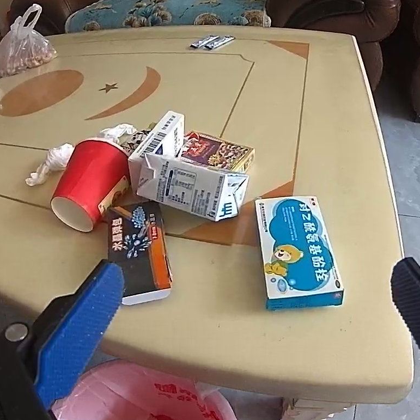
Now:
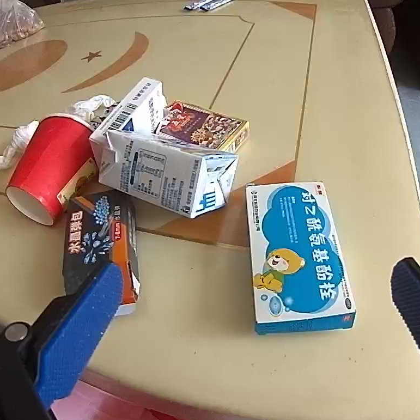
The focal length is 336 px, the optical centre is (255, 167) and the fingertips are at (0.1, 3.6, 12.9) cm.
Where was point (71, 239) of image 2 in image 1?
[113, 240]
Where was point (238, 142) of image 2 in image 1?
[247, 165]
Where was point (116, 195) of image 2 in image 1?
[150, 205]
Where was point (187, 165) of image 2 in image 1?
[213, 180]
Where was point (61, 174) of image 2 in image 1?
[101, 188]
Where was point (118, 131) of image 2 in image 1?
[153, 153]
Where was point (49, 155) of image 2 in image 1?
[91, 172]
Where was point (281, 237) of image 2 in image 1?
[284, 236]
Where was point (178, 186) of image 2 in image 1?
[206, 196]
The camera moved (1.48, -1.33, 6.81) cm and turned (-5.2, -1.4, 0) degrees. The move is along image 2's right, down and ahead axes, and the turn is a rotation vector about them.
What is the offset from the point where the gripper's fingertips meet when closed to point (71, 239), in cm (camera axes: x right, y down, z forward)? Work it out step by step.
Match in image 1: (113, 240)
Lens distortion: too large to triangulate
Estimated depth ≈ 21.1 cm
Right of the camera ≈ -13.3 cm
Down from the camera ≈ 5.2 cm
From the fingertips = (right, down, depth) - fingertips = (-13.3, 5.2, 21.1) - (0.1, 3.6, 12.9) = (-13.4, 1.6, 8.2) cm
Is that point where the fingertips would close? no
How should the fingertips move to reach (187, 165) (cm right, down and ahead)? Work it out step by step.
Match in image 1: (213, 180)
Lens distortion: small
Without the rotation = (213, 180) rotated by (5.2, 1.4, 0) degrees = (221, 149)
Parallax in x = 221 - 187 = 34 px
Pixels from centre = 221 - 255 = -34 px
Depth = (focal length * move right - pixels from centre * move ahead) / parallax = (336 * 1.48 - (-34) * 6.81) / 34 = (497.28 - (-231.54)) / 34 = 728.82 / 34 = 21.4 cm
Right of the camera = (x - centre x) * depth / focal length = (187 - 255) * 21.4 / 336 = -4.3 cm
Down from the camera = (y - centre y) * depth / focal length = (165 - 167) * 21.4 / 336 = -0.1 cm
From the fingertips = (right, down, depth) - fingertips = (-4.3, -0.1, 21.4) - (0.1, 3.6, 12.9) = (-4.4, -3.7, 8.5) cm
Is that point where the fingertips would close? no
